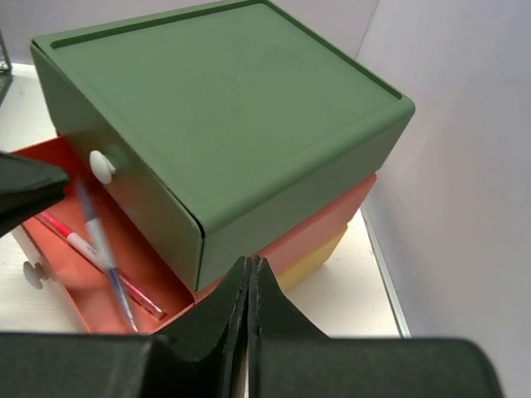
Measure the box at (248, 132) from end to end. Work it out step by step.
Actual size ≈ 18.7 cm
Opposite edges: (153, 15), (314, 213)
Apparent size = √((314 - 153)² + (213 - 15)²) = 255 px
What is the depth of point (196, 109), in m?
0.24
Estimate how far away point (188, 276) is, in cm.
24.2
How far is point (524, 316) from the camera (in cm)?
33.5
